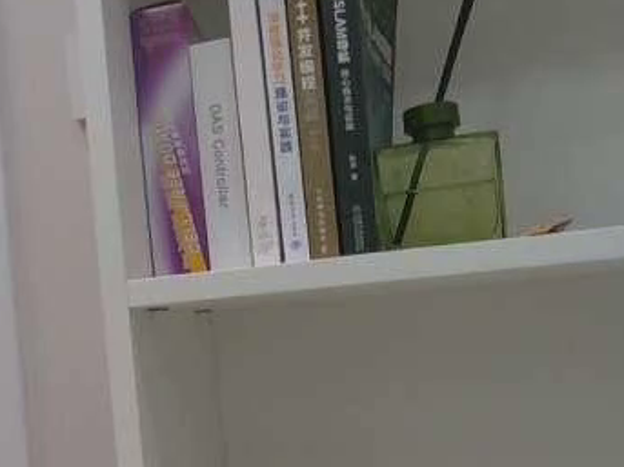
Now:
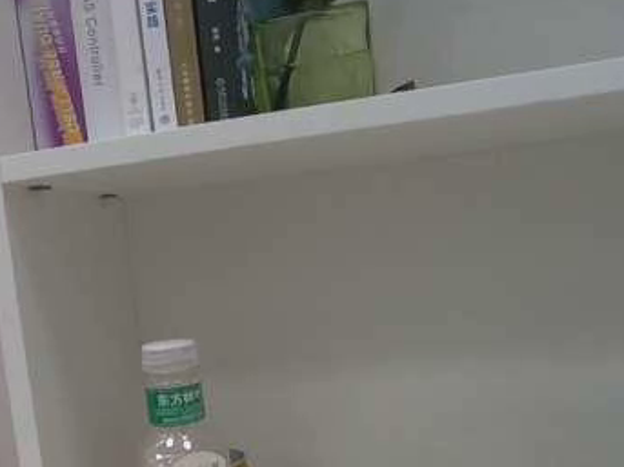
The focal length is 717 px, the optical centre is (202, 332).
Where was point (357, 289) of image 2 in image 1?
[458, 412]
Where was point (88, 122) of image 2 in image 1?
[210, 244]
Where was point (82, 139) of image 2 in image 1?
[205, 262]
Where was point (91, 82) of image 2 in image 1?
[216, 203]
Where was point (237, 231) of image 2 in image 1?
[331, 348]
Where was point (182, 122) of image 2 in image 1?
[315, 250]
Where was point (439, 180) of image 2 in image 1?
[545, 303]
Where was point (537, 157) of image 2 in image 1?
out of view
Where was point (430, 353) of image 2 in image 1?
out of view
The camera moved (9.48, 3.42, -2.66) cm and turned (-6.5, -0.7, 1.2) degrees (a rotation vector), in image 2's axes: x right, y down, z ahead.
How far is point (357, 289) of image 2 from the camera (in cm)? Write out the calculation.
Same point in image 1: (458, 412)
Lens distortion: small
Without the rotation = (458, 412) rotated by (6.5, 0.7, -1.2) degrees = (467, 325)
Shift in x = 467 − 357 = 110 px
Pixels from centre = 467 − 202 = 265 px
Depth = (focal length × move right − pixels from centre × move ahead) ÷ shift = (717 × 9.48 − 265 × (-2.66)) ÷ 110 = (6797.16 − (-704.9)) ÷ 110 = 7502.06 ÷ 110 = 68.2 cm
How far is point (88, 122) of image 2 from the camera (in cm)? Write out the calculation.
Same point in image 1: (210, 244)
Lens distortion: small
Without the rotation = (210, 244) rotated by (6.5, 0.7, -1.2) degrees = (216, 160)
Shift in x = 216 − 88 = 128 px
Pixels from centre = 216 − 202 = 14 px
Depth = (focal length × move right − pixels from centre × move ahead) ÷ shift = (717 × 9.48 − 14 × (-2.66)) ÷ 128 = (6797.16 − (-37.24)) ÷ 128 = 6834.4 ÷ 128 = 53.4 cm
